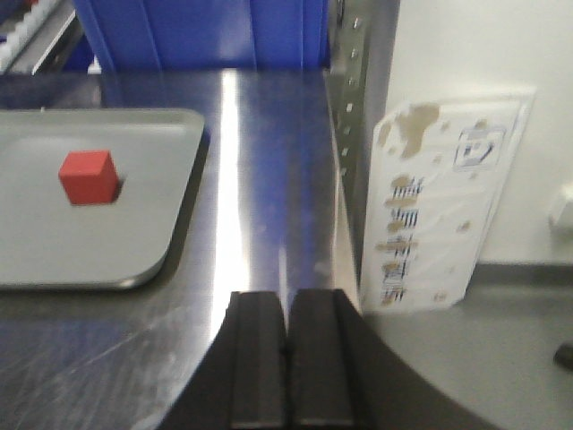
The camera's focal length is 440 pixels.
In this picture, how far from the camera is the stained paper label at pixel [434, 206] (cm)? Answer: Close to 95.6 cm.
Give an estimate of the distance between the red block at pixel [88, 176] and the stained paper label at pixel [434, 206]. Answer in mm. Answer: It's about 761 mm.
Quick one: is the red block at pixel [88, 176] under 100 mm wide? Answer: yes
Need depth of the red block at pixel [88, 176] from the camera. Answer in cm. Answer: That's 36.9 cm.
